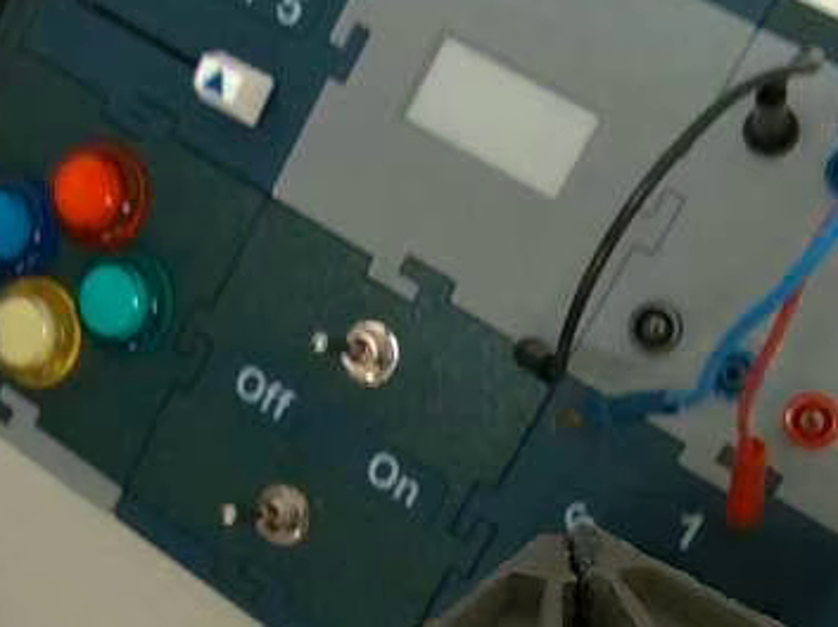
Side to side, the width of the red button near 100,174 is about 2.7 cm.
